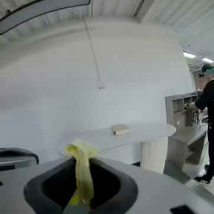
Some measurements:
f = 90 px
The book at <121, 129> is at a depth of 91.8 cm.
From the viewpoint of this photo, the point at <123, 107> is 123.9 cm away.
Judging by eye, the point at <114, 84> is 121.0 cm from the camera.
The book at <121, 129> and the point at <7, 84> sit about 180.8 cm from each other.
Measured from the camera, the point at <73, 48> is 109.0 cm away.
